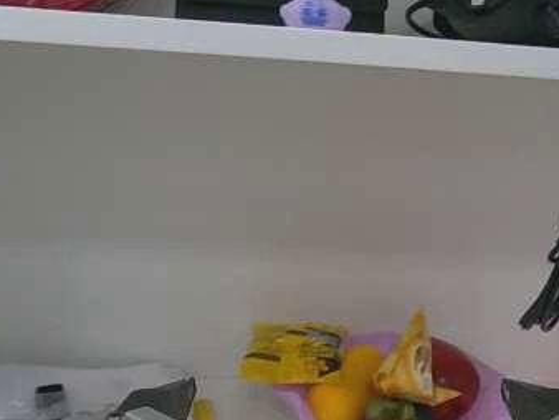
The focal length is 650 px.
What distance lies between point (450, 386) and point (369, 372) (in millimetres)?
74

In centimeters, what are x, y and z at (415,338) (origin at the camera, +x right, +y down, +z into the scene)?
(11.3, 10.6, 52.4)

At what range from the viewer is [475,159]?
25.29 inches

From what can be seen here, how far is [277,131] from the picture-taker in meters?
0.632

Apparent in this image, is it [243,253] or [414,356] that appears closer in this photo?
[414,356]

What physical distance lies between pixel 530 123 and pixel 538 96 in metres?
0.027

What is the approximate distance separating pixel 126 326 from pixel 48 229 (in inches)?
4.91

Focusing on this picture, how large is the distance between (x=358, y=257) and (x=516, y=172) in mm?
183

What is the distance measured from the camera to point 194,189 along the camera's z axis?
64.3 cm

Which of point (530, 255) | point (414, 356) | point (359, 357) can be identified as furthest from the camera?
point (530, 255)

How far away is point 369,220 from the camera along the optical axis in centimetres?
65.3

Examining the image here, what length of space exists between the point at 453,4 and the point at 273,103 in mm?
227

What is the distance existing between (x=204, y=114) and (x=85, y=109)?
111 millimetres

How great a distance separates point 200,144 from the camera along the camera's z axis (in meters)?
0.633

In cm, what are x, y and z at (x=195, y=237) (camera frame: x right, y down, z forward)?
(-8.2, 2.8, 65.3)

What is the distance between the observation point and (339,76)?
62.3 centimetres

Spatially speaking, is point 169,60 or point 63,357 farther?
point 63,357

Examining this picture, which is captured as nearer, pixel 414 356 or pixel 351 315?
pixel 414 356

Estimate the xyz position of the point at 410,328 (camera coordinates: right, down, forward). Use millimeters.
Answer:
(111, 100, 535)

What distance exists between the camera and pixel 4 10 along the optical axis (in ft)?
1.209

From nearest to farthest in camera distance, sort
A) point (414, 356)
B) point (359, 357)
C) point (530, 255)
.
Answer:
point (414, 356) < point (359, 357) < point (530, 255)

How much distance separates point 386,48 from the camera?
14.89 inches

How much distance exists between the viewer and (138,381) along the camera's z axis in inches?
24.91
